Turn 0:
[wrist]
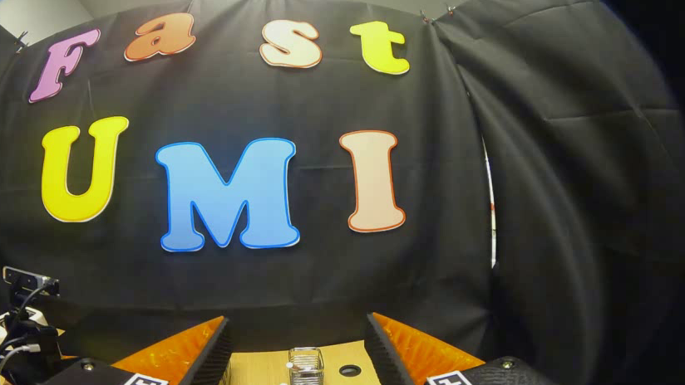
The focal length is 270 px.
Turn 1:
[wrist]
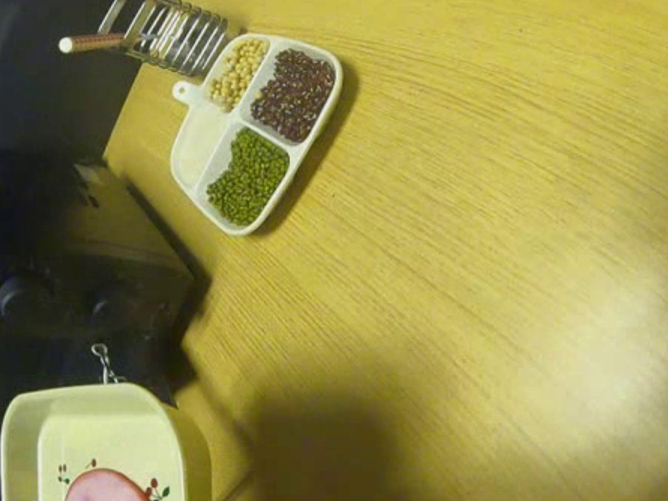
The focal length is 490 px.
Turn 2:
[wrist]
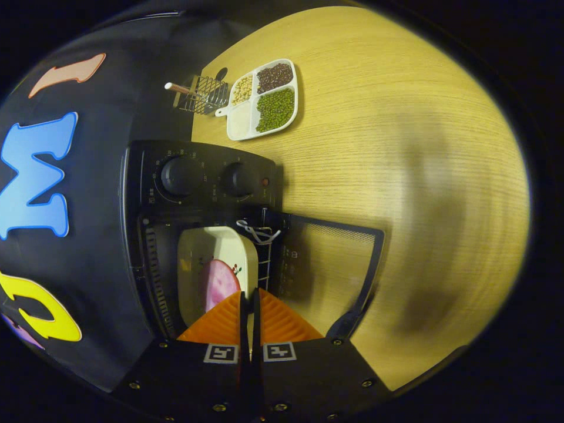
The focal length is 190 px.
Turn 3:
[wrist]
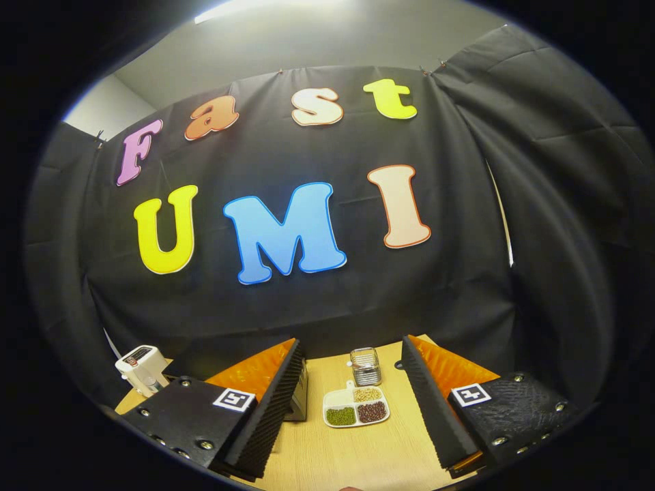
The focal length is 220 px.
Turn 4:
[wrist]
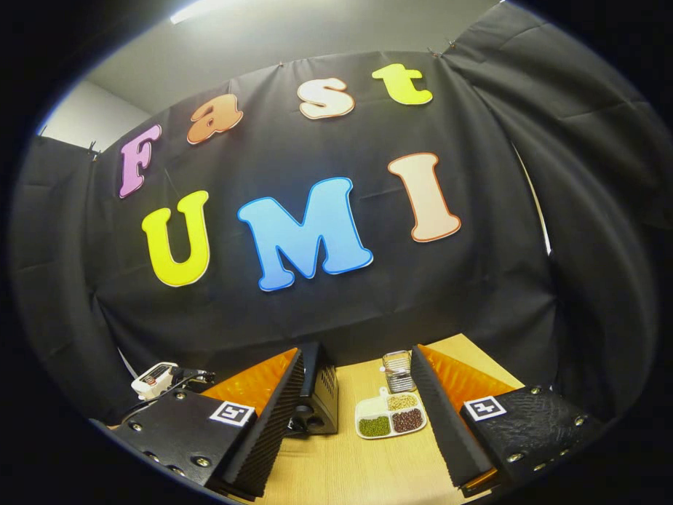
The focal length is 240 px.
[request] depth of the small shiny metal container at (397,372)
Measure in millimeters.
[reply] 494mm
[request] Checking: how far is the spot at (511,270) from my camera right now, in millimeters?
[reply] 622mm
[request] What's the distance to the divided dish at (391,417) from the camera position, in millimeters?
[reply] 382mm
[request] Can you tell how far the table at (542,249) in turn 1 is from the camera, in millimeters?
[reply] 203mm
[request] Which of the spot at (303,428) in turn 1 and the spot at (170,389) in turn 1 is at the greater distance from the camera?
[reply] The spot at (170,389) in turn 1
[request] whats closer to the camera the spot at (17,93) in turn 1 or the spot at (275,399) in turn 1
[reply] The spot at (275,399) in turn 1
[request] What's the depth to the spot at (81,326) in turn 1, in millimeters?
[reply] 300mm
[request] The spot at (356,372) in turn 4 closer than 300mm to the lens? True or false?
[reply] False
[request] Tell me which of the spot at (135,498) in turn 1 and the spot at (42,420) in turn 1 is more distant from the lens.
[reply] The spot at (42,420) in turn 1
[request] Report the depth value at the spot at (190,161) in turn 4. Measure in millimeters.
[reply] 648mm
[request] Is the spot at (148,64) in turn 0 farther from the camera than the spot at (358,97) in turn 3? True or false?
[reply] False
